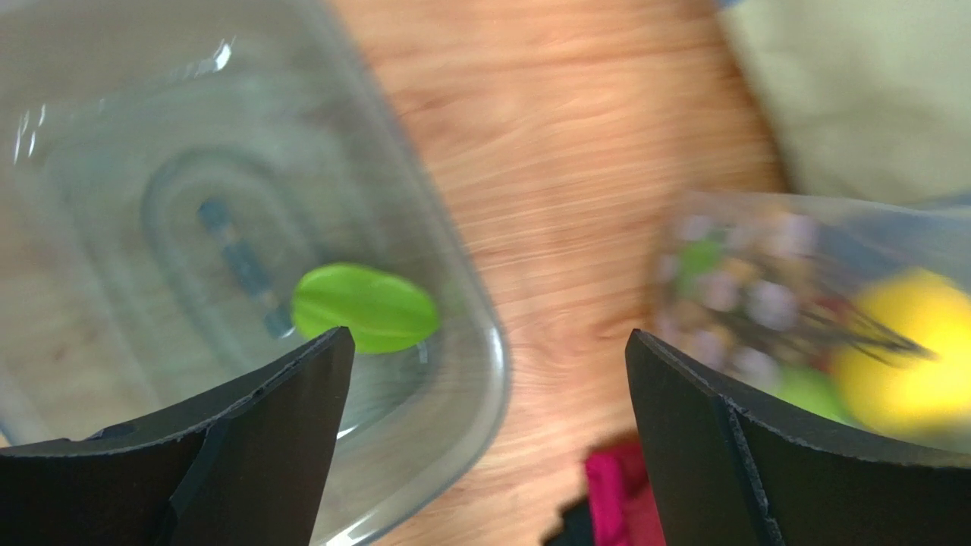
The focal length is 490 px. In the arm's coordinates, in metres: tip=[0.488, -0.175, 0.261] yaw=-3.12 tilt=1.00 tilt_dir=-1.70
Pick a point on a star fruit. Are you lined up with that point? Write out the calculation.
Star fruit: pixel (365, 309)
Going straight down, the gripper lands at: (424, 333)
Gap right in the picture: about -0.041 m
Gap up in the picture: about 0.016 m
Picture right, in the arm's axes = (cos(yaw), sin(yaw)) = (cos(-3.12), sin(-3.12)) = (-1.000, -0.022)
Picture up, in the arm's axes = (-sin(yaw), cos(yaw)) = (0.022, -1.000)
Move = gap right * picture right + gap up * picture up = -0.041 * (-1.000, -0.022) + 0.016 * (0.022, -1.000) = (0.041, -0.015) m
Goal = tip + move = (0.488, -0.175) + (0.041, -0.015) = (0.529, -0.190) m
Length of the move = sqrt(0.041^2 + (-0.015)^2) = 0.044 m
Lined up (within 0.02 m)? 0.044 >= 0.02, so no
